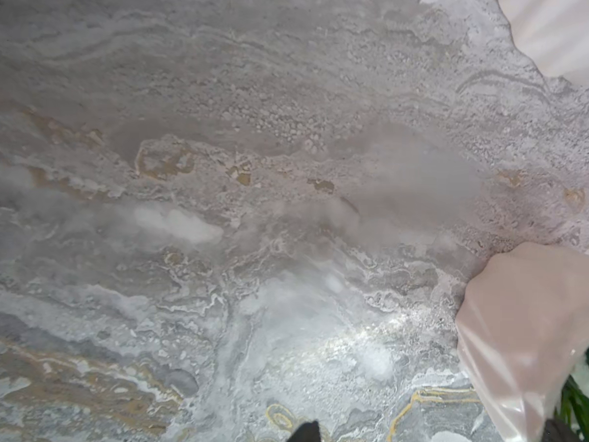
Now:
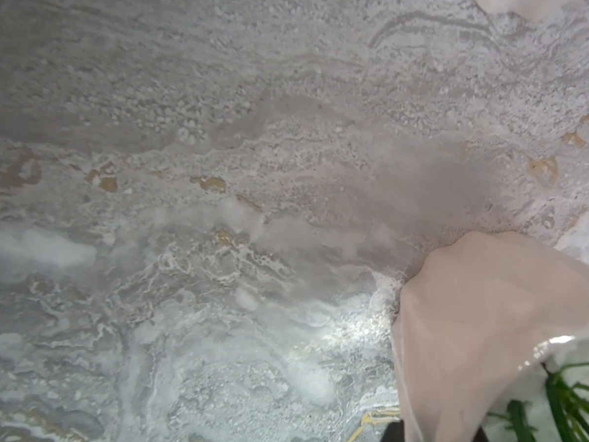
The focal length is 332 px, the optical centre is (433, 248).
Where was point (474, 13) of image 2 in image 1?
[534, 75]
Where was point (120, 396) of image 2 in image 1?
[217, 359]
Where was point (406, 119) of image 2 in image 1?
[476, 149]
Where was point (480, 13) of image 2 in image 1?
[538, 75]
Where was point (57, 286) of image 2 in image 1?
[186, 258]
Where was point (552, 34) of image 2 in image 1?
[588, 95]
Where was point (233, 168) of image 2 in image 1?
[342, 175]
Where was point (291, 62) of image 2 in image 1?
[397, 98]
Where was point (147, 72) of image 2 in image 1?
[289, 95]
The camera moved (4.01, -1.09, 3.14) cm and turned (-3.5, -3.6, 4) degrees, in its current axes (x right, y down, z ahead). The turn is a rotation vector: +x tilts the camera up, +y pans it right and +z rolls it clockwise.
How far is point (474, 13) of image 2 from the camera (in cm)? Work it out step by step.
In image 1: (534, 75)
Lens distortion: small, but non-square pixels can throw off triangulation
Depth: about 13.0 cm
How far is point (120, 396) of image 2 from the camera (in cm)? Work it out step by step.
In image 1: (217, 359)
Lens distortion: small, but non-square pixels can throw off triangulation
Depth: about 13.8 cm
